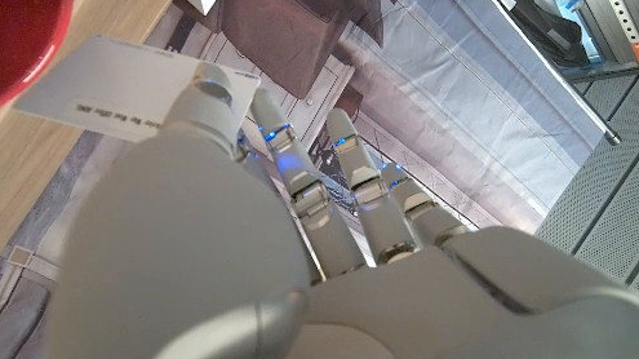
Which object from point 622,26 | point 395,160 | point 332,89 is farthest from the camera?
point 622,26

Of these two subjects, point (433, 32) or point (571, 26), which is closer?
point (433, 32)

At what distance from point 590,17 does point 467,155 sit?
1.334 metres

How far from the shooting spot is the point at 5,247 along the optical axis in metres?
0.404

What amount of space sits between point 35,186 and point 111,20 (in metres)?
0.242

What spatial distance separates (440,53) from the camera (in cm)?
54.9

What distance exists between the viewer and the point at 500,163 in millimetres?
614

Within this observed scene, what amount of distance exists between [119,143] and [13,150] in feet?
0.472

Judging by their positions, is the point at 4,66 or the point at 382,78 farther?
the point at 382,78

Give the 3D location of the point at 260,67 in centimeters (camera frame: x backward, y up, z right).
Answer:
(-47.0, 16.5, -9.7)

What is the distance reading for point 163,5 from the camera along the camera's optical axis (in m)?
0.406

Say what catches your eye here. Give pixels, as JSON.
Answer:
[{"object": "card", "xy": [136, 82]}]

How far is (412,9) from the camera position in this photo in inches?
20.69

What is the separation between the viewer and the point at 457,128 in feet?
1.886

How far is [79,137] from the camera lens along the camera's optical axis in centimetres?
41.3

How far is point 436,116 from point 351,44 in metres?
0.205

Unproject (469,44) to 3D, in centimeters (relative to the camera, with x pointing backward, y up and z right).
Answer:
(-56.2, 23.2, 28.1)

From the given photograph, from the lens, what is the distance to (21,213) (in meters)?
0.388
